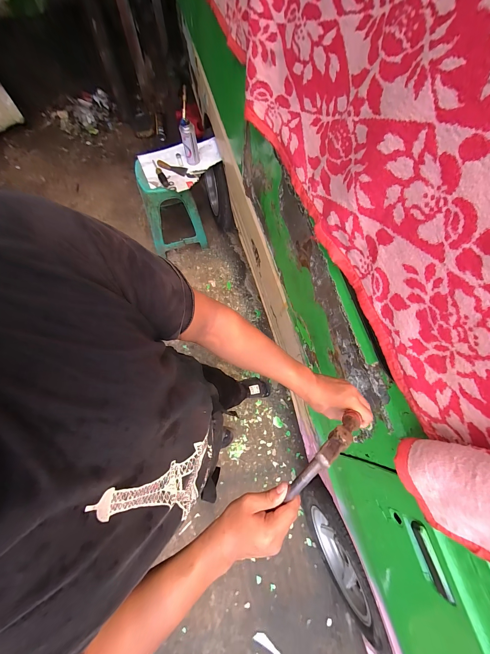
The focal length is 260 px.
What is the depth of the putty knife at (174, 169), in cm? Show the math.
Edges: (156, 162), (187, 173)
Physical span parallel to the image plane: about 15.9 cm
Span in pixels = sqrt((187 - 156)^2 + (173 - 162)^2) = 33 px
Distance = focal length * physical span / span in pixels = 260 * 15.9 / 33 = 125.3 cm
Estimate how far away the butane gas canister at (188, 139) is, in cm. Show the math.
Edges: (183, 118), (194, 165)
Physical span parallel to the image plane: about 21.5 cm
Span in pixels = sqrt((194 - 183)^2 + (165 - 118)^2) = 48 px
Distance = focal length * physical span / span in pixels = 260 * 21.5 / 48 = 116.5 cm
